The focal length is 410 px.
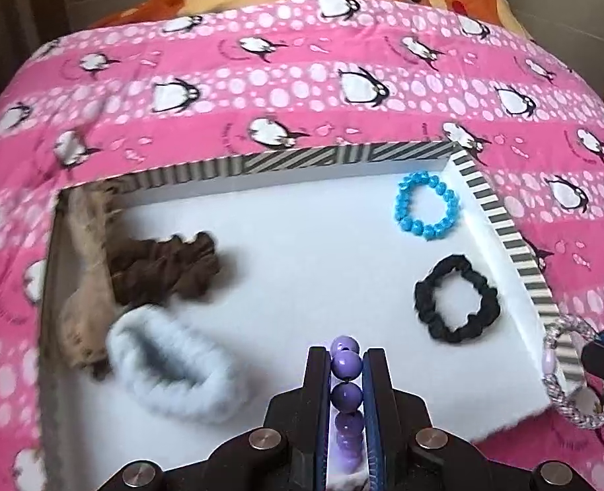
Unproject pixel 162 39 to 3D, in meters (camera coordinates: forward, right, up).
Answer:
(0.429, -0.173, 0.249)

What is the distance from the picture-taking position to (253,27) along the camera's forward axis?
439mm

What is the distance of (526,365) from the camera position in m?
0.25

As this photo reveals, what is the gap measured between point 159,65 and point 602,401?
1.752 feet

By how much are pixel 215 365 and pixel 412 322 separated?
139mm

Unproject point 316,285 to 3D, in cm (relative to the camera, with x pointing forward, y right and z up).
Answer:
(27.9, 1.0, -2.7)

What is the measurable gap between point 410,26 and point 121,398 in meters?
0.50

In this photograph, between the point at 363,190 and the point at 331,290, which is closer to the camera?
the point at 331,290

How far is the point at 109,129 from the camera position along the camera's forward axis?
355 millimetres

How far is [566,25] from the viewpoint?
2.448ft

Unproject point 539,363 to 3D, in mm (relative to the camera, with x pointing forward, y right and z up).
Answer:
(248, 170, -84)

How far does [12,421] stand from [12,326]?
0.226 feet

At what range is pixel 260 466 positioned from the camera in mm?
67

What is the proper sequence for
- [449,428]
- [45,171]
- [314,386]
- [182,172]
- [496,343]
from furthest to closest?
[45,171], [182,172], [496,343], [449,428], [314,386]

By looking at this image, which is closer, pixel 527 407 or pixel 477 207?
pixel 527 407

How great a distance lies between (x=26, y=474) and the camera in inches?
7.32

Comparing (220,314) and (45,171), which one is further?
(45,171)

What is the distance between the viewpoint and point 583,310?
28.5cm

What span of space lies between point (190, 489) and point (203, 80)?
40.4 centimetres

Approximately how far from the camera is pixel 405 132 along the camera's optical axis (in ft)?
1.26

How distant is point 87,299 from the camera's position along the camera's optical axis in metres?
0.22

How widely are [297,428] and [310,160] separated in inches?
10.05

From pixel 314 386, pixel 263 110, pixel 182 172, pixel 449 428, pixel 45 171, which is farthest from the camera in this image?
pixel 263 110
